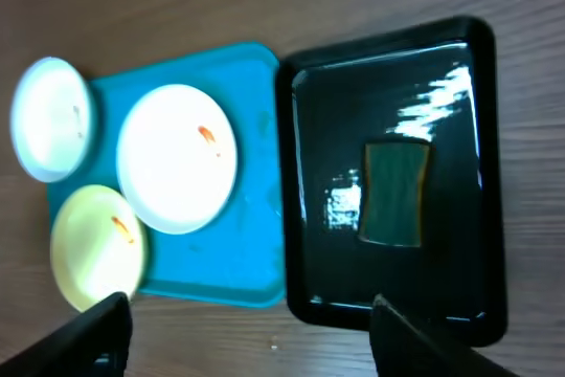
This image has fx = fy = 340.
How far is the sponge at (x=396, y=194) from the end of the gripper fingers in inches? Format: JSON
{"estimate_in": 10.1}
